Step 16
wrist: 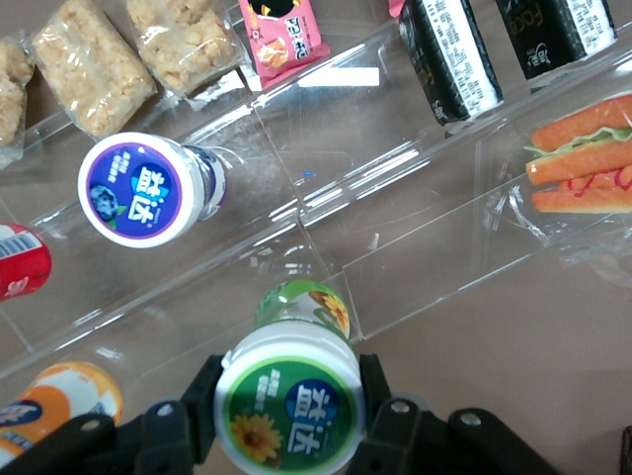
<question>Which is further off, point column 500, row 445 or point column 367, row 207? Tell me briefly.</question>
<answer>Point column 367, row 207.</answer>
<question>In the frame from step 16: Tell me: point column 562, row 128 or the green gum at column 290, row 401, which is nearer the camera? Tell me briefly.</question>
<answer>I'd say the green gum at column 290, row 401.</answer>
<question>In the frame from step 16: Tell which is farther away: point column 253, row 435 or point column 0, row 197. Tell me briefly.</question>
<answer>Point column 0, row 197 is more distant.</answer>
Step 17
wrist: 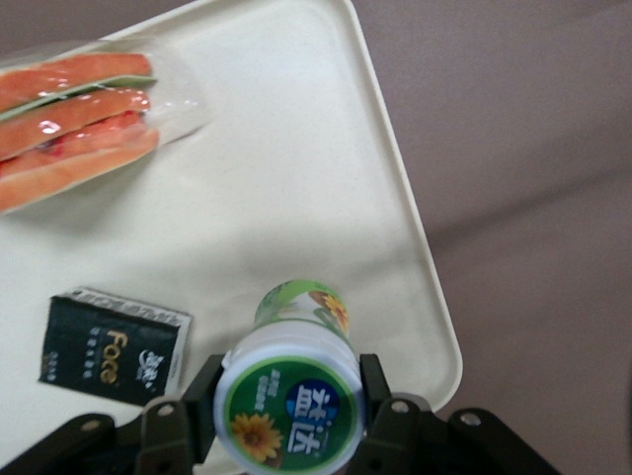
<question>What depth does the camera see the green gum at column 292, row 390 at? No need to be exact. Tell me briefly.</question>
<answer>The camera is 13cm from the green gum at column 292, row 390.</answer>
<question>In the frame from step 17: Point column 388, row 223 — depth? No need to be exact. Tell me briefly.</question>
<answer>Roughly 22cm from the viewpoint.</answer>
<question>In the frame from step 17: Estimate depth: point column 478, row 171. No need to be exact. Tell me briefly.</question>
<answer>Depth: 22cm.</answer>
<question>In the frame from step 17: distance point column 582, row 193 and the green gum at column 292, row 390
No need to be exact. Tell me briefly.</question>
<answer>Close to 21cm.</answer>
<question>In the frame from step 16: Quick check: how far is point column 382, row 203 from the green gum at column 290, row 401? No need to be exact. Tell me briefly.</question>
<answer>It comes to 25cm.</answer>
